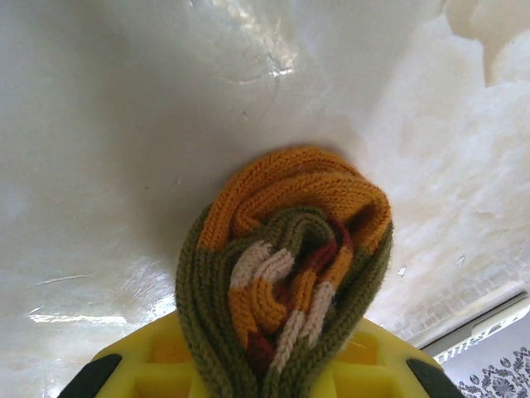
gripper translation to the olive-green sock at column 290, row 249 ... 1 centimeter to the right, then 3 centimeters up, then 1 centimeter back
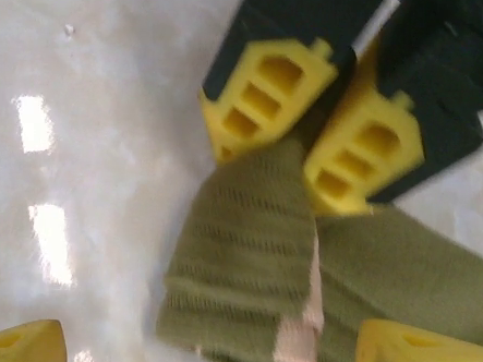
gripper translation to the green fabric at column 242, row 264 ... 1 centimeter to the right, then 0 centimeters up, then 2 centimeters forward
